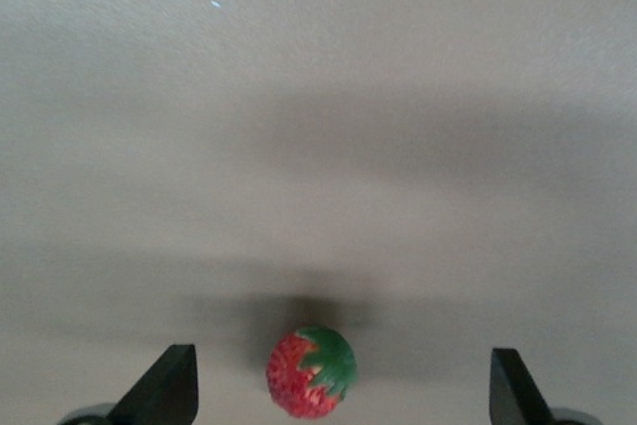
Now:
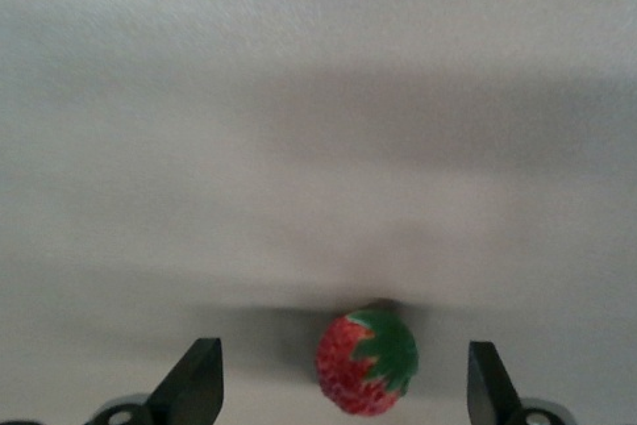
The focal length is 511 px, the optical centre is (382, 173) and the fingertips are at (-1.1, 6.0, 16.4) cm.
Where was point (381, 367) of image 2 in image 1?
[323, 376]
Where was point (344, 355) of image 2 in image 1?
[292, 366]
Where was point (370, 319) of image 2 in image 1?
[315, 334]
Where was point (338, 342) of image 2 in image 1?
[287, 355]
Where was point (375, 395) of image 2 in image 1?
[318, 400]
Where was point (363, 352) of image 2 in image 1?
[308, 363]
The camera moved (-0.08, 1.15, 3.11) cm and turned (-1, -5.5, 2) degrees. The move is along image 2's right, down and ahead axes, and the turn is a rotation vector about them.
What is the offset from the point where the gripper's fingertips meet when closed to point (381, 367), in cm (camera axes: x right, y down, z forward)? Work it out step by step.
In image 1: (323, 376)
Lens distortion: small
Corrected for the turn = (323, 376) rotated by (1, 5.5, -2) degrees = (379, 366)
Disparity in x = 379 - 381 = -2 px, too small to triangulate
Depth ≈ 14.9 cm
Right of the camera = (x - centre x) × depth / focal length = (381 - 382) × 14.9 / 511 = 0.0 cm
Down from the camera = (y - centre y) × depth / focal length = (367 - 173) × 14.9 / 511 = 5.7 cm
From the fingertips = (right, down, depth) - fingertips = (0.0, 5.7, 14.9) - (-1.1, 6.0, 16.4) = (1.1, -0.3, -1.5) cm
Between the fingers? yes
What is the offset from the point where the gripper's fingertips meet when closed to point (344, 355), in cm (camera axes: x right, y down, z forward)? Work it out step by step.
In image 1: (292, 366)
Lens distortion: small
Corrected for the turn = (292, 366) rotated by (1, 5.5, -2) degrees = (349, 356)
Disparity in x = 349 - 344 = 5 px, too small to triangulate
Depth ≈ 15.2 cm
Right of the camera = (x - centre x) × depth / focal length = (344 - 382) × 15.2 / 511 = -1.1 cm
Down from the camera = (y - centre y) × depth / focal length = (355 - 173) × 15.2 / 511 = 5.4 cm
From the fingertips = (right, down, depth) - fingertips = (-1.1, 5.4, 15.2) - (-1.1, 6.0, 16.4) = (0.0, -0.6, -1.2) cm
Between the fingers? yes
